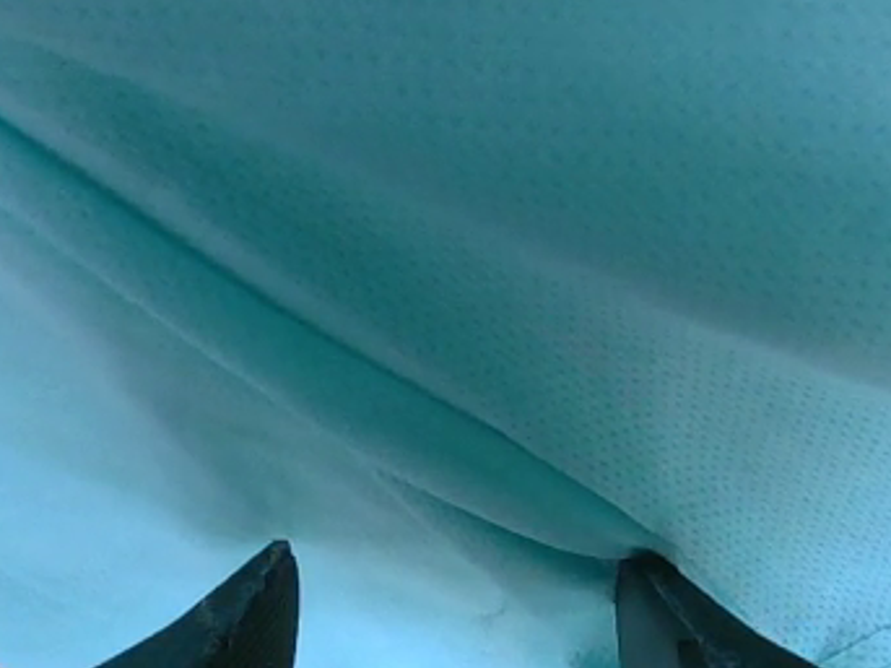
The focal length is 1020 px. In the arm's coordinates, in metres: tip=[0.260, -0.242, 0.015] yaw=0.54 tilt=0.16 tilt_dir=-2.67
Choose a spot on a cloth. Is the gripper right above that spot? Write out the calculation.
Cloth: pixel (513, 206)
Where the gripper would land: (468, 551)
Gap right in the picture ≈ 0.005 m
Gap up in the picture ≈ 0.063 m
Picture right, in the arm's axes = (cos(yaw), sin(yaw)) = (cos(0.54), sin(0.54)) = (0.858, 0.514)
Picture up, in the arm's axes = (-sin(yaw), cos(yaw)) = (-0.514, 0.858)
Move = gap right × picture right + gap up × picture up = 0.005 × (0.858, 0.514) + 0.063 × (-0.514, 0.858) = (-0.028, 0.057) m
New position = tip + move = (0.260, -0.242) + (-0.028, 0.057) = (0.232, -0.185) m
Length of the move = √((-0.028)² + 0.057²) = 0.064 m
Lined up (within 0.02 m)? 0.064 ≥ 0.02, so no
